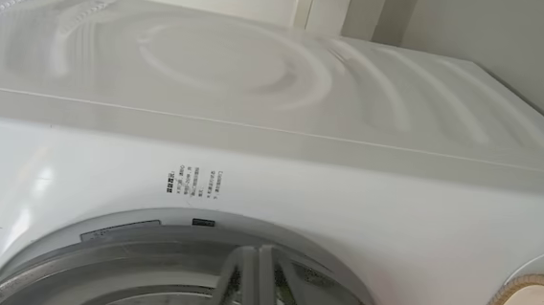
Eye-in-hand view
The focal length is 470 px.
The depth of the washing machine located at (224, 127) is 0.44 metres.
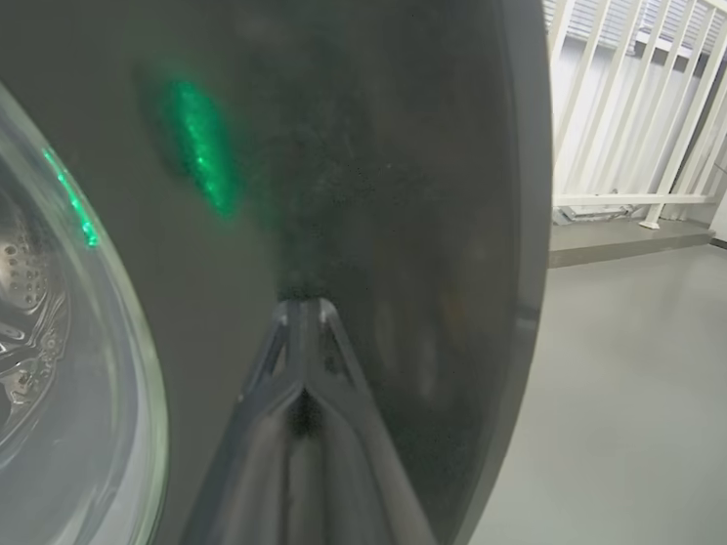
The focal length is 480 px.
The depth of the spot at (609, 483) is 0.85 metres.
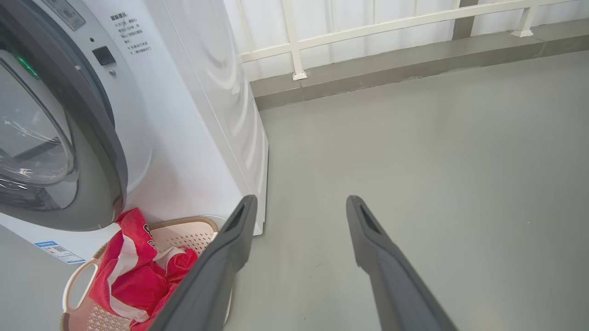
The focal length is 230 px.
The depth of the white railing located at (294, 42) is 1.05 metres.
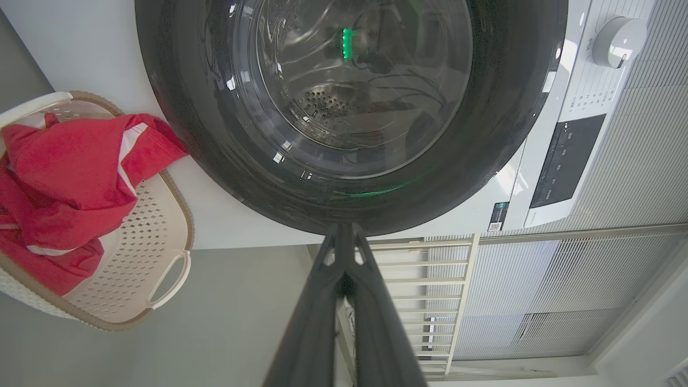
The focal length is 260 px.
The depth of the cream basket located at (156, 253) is 0.44 metres.
